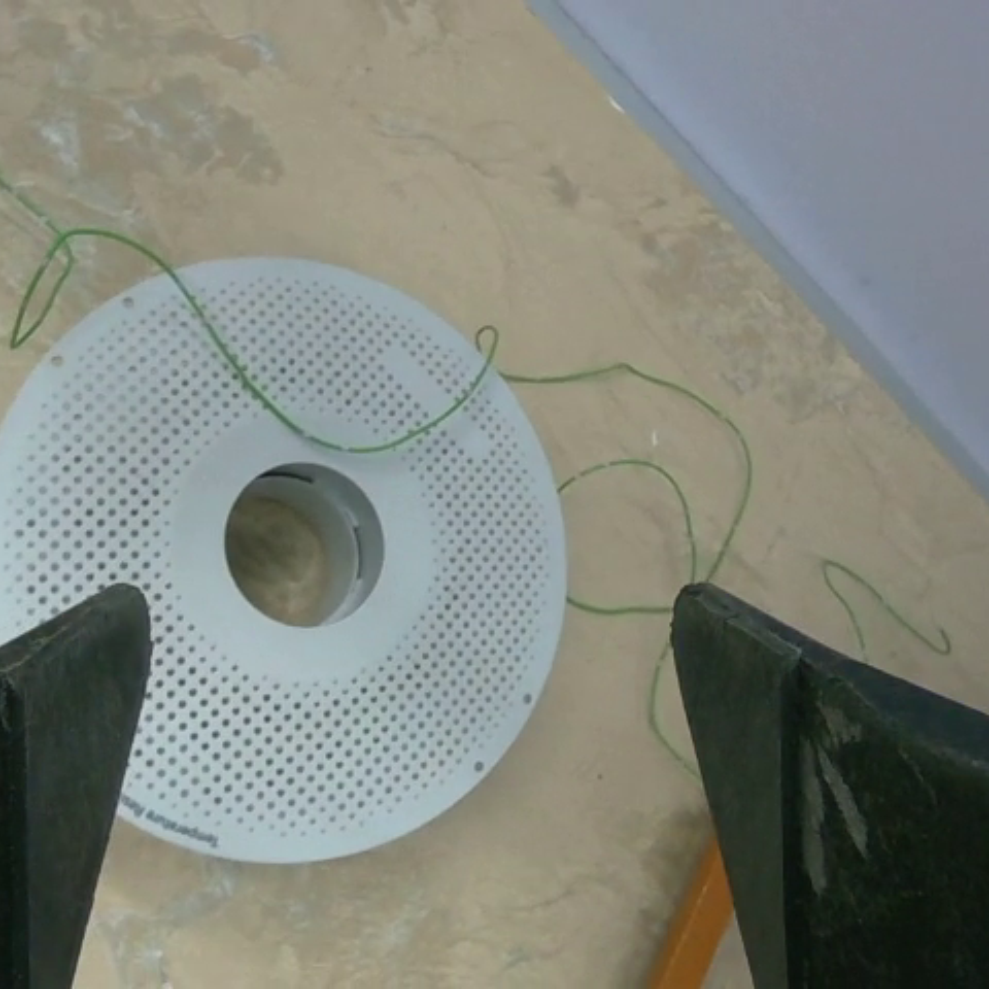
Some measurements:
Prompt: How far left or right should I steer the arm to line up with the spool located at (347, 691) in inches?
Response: Left 0.9 inches.

